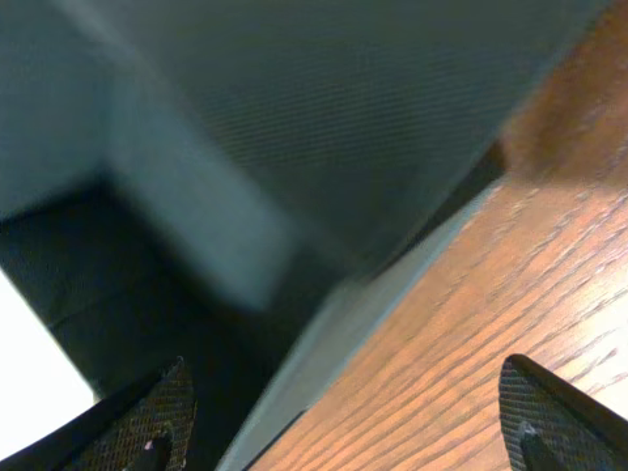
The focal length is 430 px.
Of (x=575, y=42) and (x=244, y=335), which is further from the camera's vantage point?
(x=244, y=335)

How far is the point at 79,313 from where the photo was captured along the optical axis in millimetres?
240

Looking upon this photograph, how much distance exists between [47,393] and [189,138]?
44.2 cm

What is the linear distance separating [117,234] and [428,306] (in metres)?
0.203

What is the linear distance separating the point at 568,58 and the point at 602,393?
10.2 cm

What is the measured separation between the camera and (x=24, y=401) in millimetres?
483

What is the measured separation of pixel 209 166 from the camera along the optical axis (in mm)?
211

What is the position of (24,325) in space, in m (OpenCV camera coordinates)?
(-0.263, 0.082, 0.401)

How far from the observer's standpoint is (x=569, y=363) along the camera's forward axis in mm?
132

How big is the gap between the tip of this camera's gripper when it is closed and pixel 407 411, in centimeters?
11.1

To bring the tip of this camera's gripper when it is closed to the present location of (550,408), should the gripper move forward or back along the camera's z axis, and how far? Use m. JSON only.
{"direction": "back", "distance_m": 0.025}

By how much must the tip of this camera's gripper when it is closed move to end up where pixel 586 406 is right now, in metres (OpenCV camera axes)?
(0.039, -0.007, -0.029)

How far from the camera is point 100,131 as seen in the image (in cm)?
24.8

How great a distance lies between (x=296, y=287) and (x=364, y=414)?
0.240 ft

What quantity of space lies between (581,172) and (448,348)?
0.082m

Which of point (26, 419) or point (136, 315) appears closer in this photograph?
point (136, 315)

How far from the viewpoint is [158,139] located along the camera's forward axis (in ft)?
0.759

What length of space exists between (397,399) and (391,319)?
43mm

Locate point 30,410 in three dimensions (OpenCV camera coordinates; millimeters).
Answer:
(-324, 201, 505)

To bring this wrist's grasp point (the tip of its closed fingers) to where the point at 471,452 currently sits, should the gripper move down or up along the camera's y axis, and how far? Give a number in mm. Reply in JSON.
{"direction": "down", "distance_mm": 56}

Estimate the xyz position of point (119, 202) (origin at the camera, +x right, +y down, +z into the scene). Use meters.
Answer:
(-0.125, -0.022, 0.283)

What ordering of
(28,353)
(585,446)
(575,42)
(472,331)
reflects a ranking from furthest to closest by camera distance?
(28,353), (472,331), (575,42), (585,446)

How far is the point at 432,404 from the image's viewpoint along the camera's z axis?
178 millimetres

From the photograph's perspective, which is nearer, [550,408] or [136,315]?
[550,408]

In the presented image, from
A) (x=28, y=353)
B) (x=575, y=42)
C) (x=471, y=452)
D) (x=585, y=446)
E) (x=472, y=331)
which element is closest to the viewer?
(x=585, y=446)

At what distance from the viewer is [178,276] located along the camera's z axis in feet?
0.886

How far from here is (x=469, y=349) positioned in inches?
6.11
